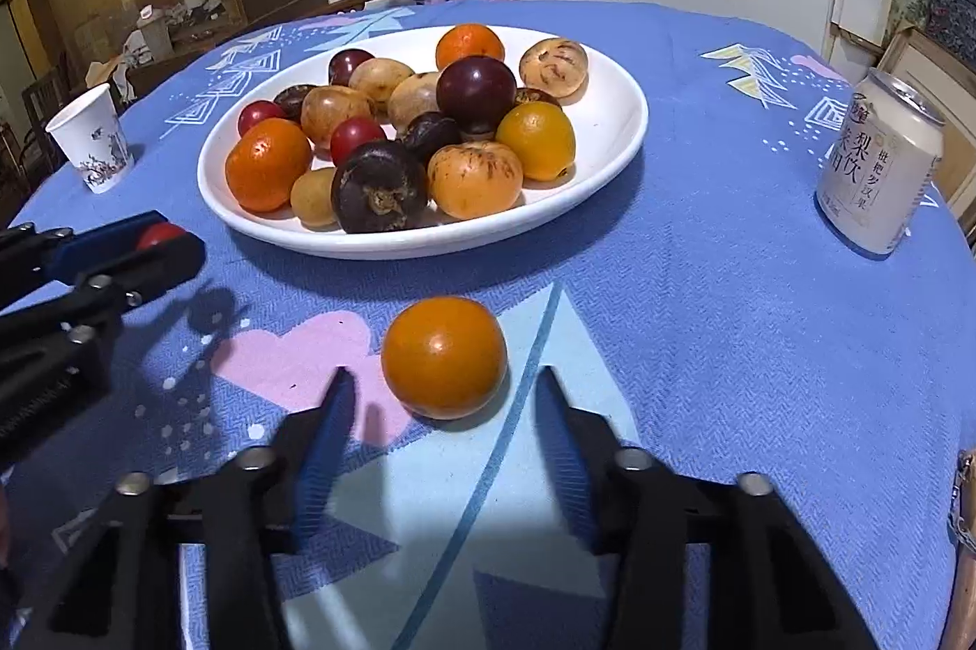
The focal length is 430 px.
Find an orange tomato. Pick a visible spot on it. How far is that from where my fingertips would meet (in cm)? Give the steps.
Where the fingertips would meet: pixel (450, 386), depth ≈ 12.9 cm
Orange tomato: pixel (444, 358), depth ≈ 11.7 cm
Forward = object depth − fingertip depth = 11.7 − 12.9 = -1.2 cm
Right of the fingertips ≈ -0.2 cm
Down from the fingertips ≈ -1.1 cm
Straight-line distance = √(forward² + right² + down²) = √((-1.2)² + (-0.2)² + (-1.1)²) = 1.6 cm
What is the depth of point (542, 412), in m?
0.112
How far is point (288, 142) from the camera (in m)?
0.185
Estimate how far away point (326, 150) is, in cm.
24.2
